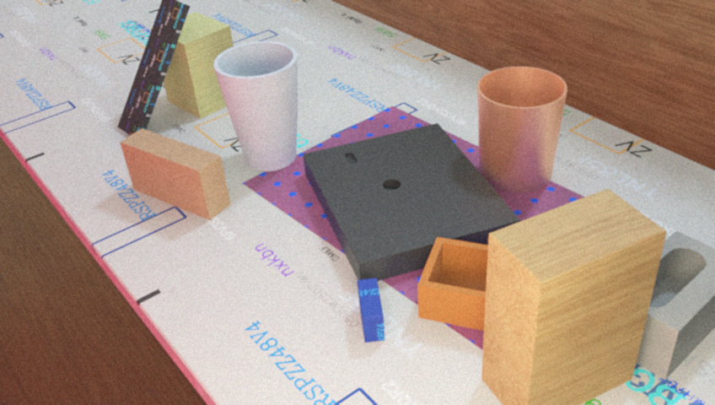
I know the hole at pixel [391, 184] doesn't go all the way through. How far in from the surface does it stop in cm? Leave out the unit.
0.9
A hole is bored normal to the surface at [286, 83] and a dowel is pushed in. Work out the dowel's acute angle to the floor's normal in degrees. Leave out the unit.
85
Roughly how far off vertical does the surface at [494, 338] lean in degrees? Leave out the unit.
0
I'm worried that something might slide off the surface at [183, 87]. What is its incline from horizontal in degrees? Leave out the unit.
90
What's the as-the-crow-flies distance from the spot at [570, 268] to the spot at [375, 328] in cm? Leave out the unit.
22.1
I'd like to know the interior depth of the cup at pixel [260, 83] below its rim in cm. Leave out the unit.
13.1
